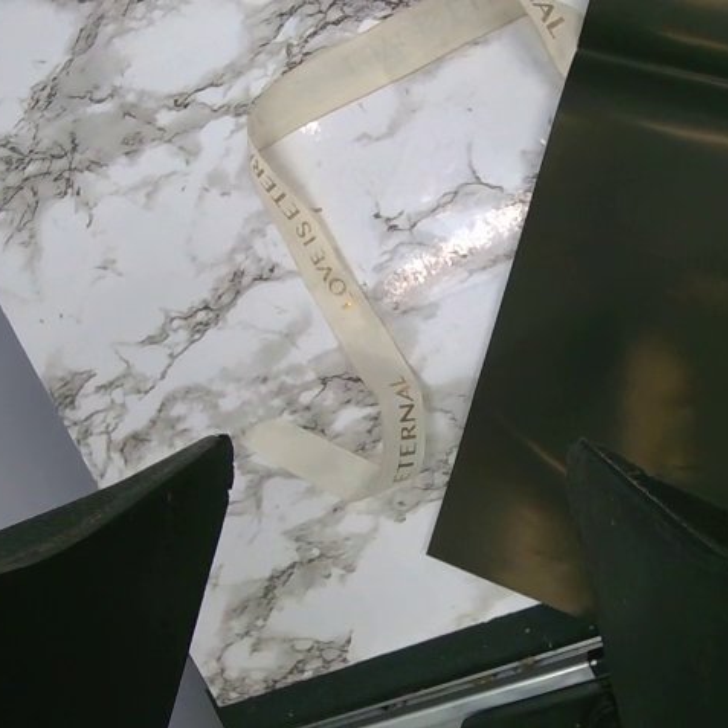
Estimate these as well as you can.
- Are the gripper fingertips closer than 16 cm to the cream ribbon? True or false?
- False
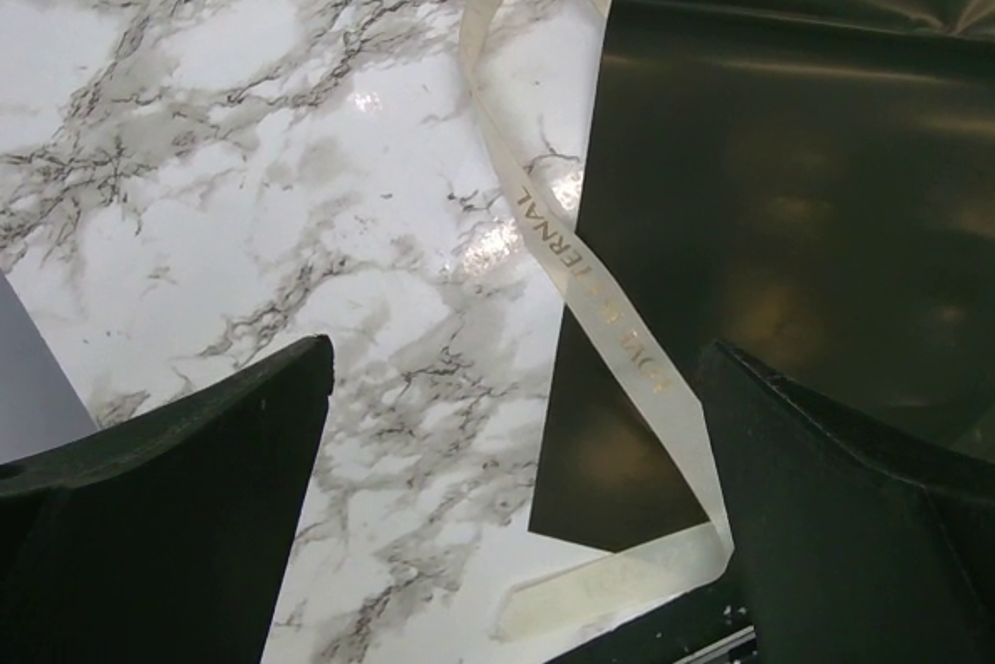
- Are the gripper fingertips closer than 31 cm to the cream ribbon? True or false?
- True
